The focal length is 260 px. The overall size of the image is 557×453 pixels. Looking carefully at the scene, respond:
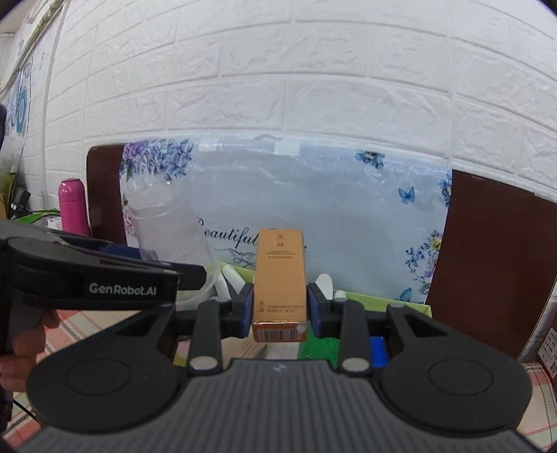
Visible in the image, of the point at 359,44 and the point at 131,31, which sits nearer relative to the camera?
the point at 359,44

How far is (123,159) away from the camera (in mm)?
378

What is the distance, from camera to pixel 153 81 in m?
0.346

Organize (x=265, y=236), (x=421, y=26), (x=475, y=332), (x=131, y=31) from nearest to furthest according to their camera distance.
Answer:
1. (x=265, y=236)
2. (x=421, y=26)
3. (x=475, y=332)
4. (x=131, y=31)

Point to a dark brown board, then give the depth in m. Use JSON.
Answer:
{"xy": [487, 261], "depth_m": 0.226}

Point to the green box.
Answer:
[383,300]

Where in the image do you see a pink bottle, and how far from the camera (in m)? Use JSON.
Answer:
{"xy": [72, 206], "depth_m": 0.391}

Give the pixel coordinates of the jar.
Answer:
(167,237)

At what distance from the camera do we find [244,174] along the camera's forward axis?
0.305 metres

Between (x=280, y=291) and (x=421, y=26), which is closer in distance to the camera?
(x=280, y=291)

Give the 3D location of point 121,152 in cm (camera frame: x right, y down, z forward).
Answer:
(-27.6, -12.8, 38.1)

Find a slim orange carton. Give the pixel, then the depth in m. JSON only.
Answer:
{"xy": [280, 279], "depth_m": 0.135}

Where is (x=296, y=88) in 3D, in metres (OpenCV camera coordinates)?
(0.021, -0.164, 0.280)

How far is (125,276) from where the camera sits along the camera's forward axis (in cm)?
9.6

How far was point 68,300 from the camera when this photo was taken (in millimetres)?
74

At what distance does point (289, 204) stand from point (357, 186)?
0.079 metres

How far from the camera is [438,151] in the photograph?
9.56 inches

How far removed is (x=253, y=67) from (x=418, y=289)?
1.117 feet

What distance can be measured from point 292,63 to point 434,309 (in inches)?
13.61

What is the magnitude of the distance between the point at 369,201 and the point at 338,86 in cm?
13.8

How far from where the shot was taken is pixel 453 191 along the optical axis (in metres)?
0.228

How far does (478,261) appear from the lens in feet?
0.757
